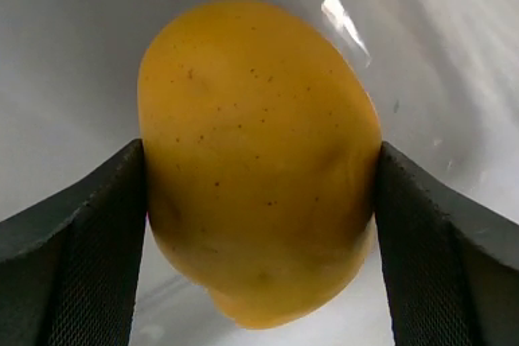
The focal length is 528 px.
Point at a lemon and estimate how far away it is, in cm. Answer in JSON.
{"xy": [257, 204], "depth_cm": 12.5}
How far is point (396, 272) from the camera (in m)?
0.115
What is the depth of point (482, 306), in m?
0.072
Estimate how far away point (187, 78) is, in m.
0.130
